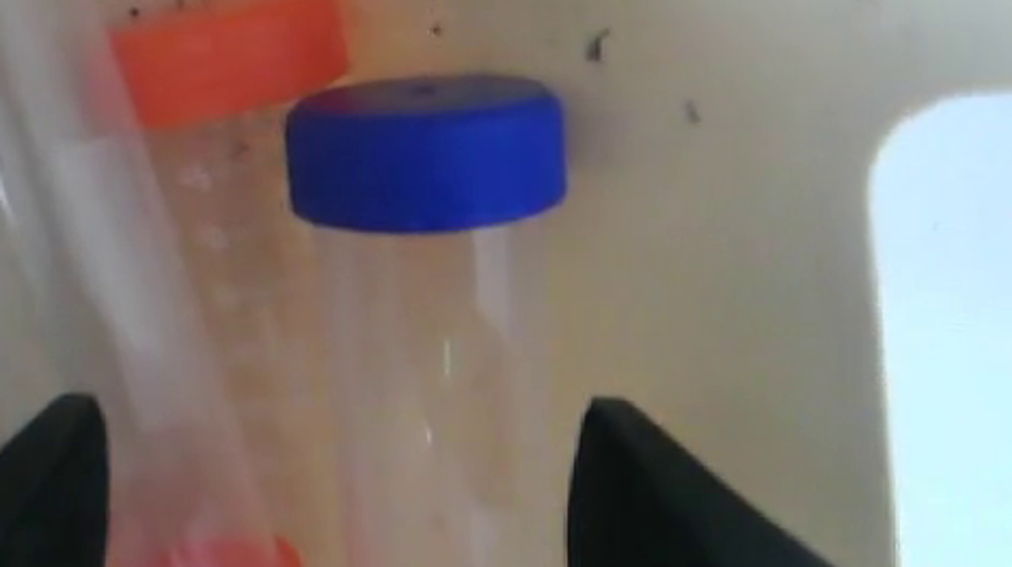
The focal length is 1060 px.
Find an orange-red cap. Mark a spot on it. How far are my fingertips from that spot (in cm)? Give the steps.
Where the fingertips would meet: at (350, 472), depth: about 12.0 cm
Orange-red cap: at (255, 50), depth: about 13.5 cm
Ahead = object depth - fingertip depth = 13.5 - 12.0 = 1.5 cm
Right of the fingertips: about -1.2 cm
Down from the fingertips: about -5.0 cm
Straight-line distance = sqrt(ahead^2 + right^2 + down^2) = sqrt(1.5^2 + (-1.2)^2 + (-5.0)^2) = 5.4 cm
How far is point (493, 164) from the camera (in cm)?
11.3
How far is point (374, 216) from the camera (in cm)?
11.4
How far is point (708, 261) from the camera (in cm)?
12.1
